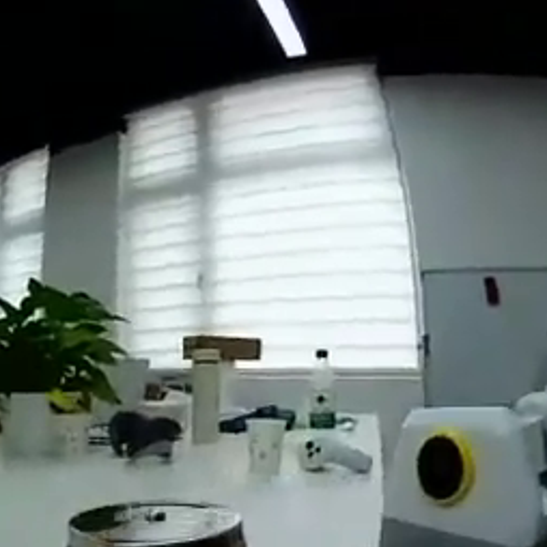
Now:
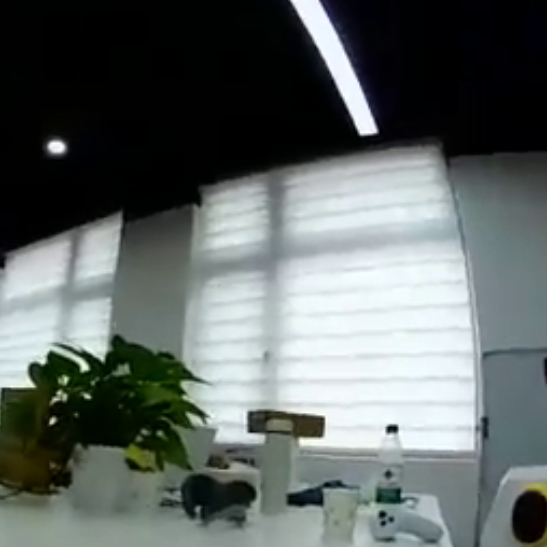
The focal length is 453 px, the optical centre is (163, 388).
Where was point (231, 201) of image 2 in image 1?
[157, 127]
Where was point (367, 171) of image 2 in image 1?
[297, 91]
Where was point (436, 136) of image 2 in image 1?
[369, 56]
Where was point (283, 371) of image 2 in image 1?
[217, 294]
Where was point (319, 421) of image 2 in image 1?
[255, 343]
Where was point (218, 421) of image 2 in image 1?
[149, 350]
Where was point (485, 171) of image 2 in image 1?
[421, 91]
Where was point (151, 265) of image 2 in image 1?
[80, 197]
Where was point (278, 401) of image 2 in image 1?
[214, 325]
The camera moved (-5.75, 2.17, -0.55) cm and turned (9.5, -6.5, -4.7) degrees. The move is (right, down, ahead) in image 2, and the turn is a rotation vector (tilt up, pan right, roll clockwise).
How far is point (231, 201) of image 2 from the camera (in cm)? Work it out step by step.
Match in image 1: (157, 127)
Lens distortion: too large to triangulate
Depth by eye ≈ 281.2 cm
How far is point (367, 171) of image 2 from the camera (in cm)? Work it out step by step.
Match in image 1: (297, 91)
Lens distortion: too large to triangulate
Depth by eye ≈ 226.8 cm
